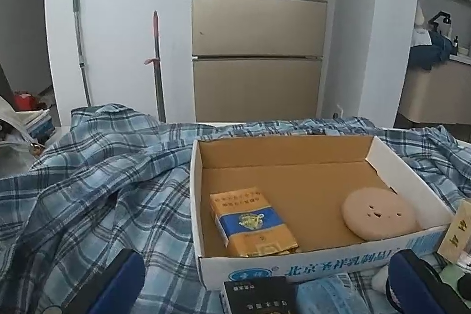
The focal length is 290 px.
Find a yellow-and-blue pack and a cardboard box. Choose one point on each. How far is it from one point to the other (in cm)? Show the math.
Yellow-and-blue pack: pixel (247, 222), depth ≈ 25.2 cm
Cardboard box: pixel (306, 174), depth ≈ 36.0 cm
Offset across the image ≈ 7.5 cm
Depth offset = 36.0 - 25.2 = 10.8 cm
Straight-line distance = √(offset across the image² + depth offset²) = √(7.5² + 10.8²) = 13.1 cm
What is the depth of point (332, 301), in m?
0.18
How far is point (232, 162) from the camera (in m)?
0.36
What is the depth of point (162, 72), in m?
1.51
